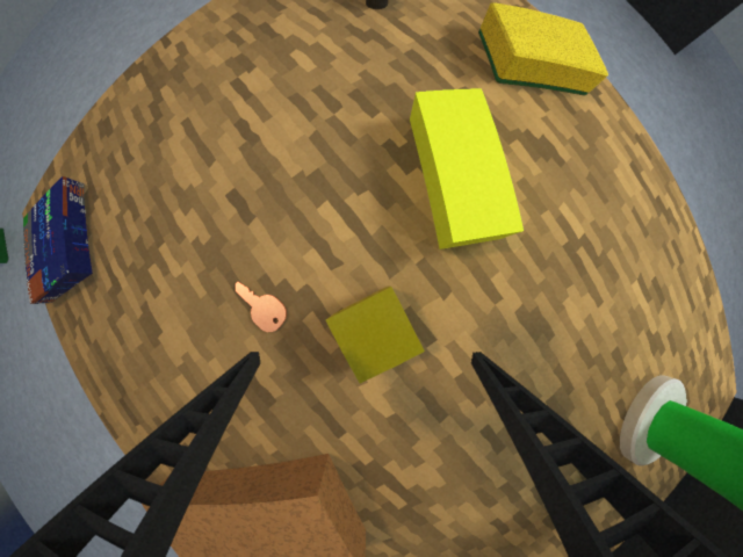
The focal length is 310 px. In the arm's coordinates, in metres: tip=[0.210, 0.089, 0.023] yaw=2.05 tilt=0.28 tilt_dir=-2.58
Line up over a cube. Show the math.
Cube: at (375, 334)
Where the gripper would land: (368, 333)
Offset right in the picture ≈ 0.003 m
Offset up in the picture ≈ 0.000 m
Picture right, in the arm's axes = (cos(yaw), sin(yaw)) = (cos(2.05), sin(2.05)) = (-0.461, 0.887)
Picture up, in the arm's axes = (-sin(yaw), cos(yaw)) = (-0.887, -0.461)
Move = offset right × picture right + offset up × picture up = 0.003 × (-0.461, 0.887) + 0.000 × (-0.887, -0.461) = (-0.001, 0.003) m
New position = tip + move = (0.210, 0.089) + (-0.001, 0.003) = (0.209, 0.092) m
Length of the move = √((-0.001)² + 0.003²) = 0.003 m
Already lined up (within 0.02 m)? 0.003 < 0.02, so yes
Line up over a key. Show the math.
Key: at (264, 309)
Where the gripper would land: (368, 333)
Offset right in the picture ≈ -0.069 m
Offset up in the picture ≈ 0.009 m
Picture right, in the arm's axes = (cos(yaw), sin(yaw)) = (cos(2.05), sin(2.05)) = (-0.461, 0.887)
Picture up, in the arm's axes = (-sin(yaw), cos(yaw)) = (-0.887, -0.461)
Move = offset right × picture right + offset up × picture up = -0.069 × (-0.461, 0.887) + 0.009 × (-0.887, -0.461) = (0.024, -0.065) m
New position = tip + move = (0.210, 0.089) + (0.024, -0.065) = (0.234, 0.024) m
Length of the move = √(0.024² + (-0.065)²) = 0.069 m
Already lined up (within 0.02 m)? 0.069 ≥ 0.02, so no
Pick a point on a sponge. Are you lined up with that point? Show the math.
Sponge: at (540, 50)
Where the gripper would land: (368, 333)
Offset right in the picture ≈ 0.123 m
Offset up in the picture ≈ 0.196 m
Picture right, in the arm's axes = (cos(yaw), sin(yaw)) = (cos(2.05), sin(2.05)) = (-0.461, 0.887)
Picture up, in the arm's axes = (-sin(yaw), cos(yaw)) = (-0.887, -0.461)
Move = offset right × picture right + offset up × picture up = 0.123 × (-0.461, 0.887) + 0.196 × (-0.887, -0.461) = (-0.231, 0.019) m
New position = tip + move = (0.210, 0.089) + (-0.231, 0.019) = (-0.021, 0.108) m
Length of the move = √((-0.231)² + 0.019²) = 0.232 m
Lined up (within 0.02 m)? 0.232 ≥ 0.02, so no
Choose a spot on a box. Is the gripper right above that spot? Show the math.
Box: at (272, 513)
Where the gripper would land: (368, 333)
Offset right in the picture ≈ -0.058 m
Offset up in the picture ≈ -0.114 m
Picture right, in the arm's axes = (cos(yaw), sin(yaw)) = (cos(2.05), sin(2.05)) = (-0.461, 0.887)
Picture up, in the arm's axes = (-sin(yaw), cos(yaw)) = (-0.887, -0.461)
Move = offset right × picture right + offset up × picture up = -0.058 × (-0.461, 0.887) + (-0.114) × (-0.887, -0.461) = (0.128, 0.001) m
New position = tip + move = (0.210, 0.089) + (0.128, 0.001) = (0.338, 0.090) m
Length of the move = √(0.128² + 0.001²) = 0.128 m
Lined up (within 0.02 m)? 0.128 ≥ 0.02, so no
